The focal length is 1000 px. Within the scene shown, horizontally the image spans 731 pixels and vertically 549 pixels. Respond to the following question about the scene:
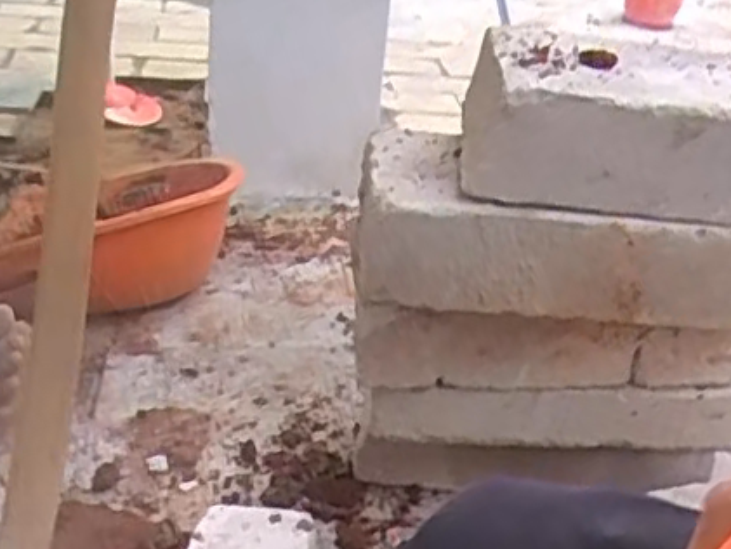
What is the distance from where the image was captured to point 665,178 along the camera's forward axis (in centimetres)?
83.2

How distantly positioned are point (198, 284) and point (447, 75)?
52.58 inches

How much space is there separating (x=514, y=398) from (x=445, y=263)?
0.624 feet

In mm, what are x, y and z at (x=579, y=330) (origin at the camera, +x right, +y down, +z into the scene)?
(201, 53, 937)

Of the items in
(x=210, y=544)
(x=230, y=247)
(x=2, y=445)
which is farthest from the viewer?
(x=230, y=247)

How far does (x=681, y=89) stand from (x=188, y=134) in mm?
1582

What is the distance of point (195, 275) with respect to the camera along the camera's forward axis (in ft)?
4.80

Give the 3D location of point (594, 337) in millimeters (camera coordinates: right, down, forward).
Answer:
(217, 60, 943)

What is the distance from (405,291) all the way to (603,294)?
0.627 ft

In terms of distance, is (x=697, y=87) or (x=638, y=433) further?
(x=638, y=433)

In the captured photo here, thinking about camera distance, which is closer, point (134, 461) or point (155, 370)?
point (134, 461)

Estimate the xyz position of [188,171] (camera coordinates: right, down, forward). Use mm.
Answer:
(-287, -168, 1635)

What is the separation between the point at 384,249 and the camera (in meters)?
0.84

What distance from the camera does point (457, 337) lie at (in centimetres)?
90.6

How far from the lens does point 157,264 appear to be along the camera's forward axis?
1.37m

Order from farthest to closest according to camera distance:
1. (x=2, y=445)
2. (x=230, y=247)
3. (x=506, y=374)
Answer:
(x=230, y=247)
(x=2, y=445)
(x=506, y=374)

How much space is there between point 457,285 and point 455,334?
0.06 m

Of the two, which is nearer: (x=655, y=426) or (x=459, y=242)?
(x=459, y=242)

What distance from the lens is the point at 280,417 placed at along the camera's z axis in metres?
1.19

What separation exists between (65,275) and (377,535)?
50.4 centimetres

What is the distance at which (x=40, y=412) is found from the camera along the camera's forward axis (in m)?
0.70

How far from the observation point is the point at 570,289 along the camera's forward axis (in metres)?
0.90

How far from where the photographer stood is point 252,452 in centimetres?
112.8
